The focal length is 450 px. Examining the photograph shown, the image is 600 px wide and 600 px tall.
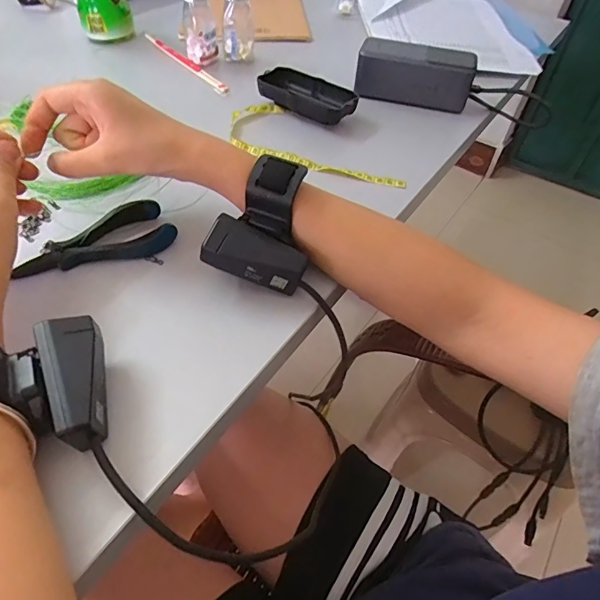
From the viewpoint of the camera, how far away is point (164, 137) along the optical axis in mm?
298

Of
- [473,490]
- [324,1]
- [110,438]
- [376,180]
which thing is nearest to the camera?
[110,438]

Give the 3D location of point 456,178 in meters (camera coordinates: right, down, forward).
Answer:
(0.480, -0.373, 1.372)

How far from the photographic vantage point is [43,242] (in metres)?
0.347

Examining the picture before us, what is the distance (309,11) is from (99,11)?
32.4cm

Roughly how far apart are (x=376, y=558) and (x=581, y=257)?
1170 mm

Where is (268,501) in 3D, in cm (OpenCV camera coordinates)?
(-3.2, 20.6, 45.7)

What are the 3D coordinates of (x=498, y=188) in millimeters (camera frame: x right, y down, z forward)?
(613, -346, 1384)

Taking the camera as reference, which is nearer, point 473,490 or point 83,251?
point 83,251

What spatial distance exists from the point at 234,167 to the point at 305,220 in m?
0.061

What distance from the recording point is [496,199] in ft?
4.447

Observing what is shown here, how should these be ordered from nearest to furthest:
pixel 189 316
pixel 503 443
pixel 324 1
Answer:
pixel 189 316 < pixel 503 443 < pixel 324 1

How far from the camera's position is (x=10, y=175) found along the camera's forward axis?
0.948 ft

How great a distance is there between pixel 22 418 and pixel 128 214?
18.3cm

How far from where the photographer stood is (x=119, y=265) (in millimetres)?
335

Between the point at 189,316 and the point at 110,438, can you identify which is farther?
the point at 189,316

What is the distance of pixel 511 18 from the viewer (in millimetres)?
602

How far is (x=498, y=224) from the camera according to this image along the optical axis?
4.427ft

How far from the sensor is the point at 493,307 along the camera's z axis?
29.3 centimetres

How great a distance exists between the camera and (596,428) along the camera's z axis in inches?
9.88

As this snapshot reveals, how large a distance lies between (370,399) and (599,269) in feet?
2.480

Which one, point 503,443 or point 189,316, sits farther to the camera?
point 503,443

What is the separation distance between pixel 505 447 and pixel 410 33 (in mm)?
561
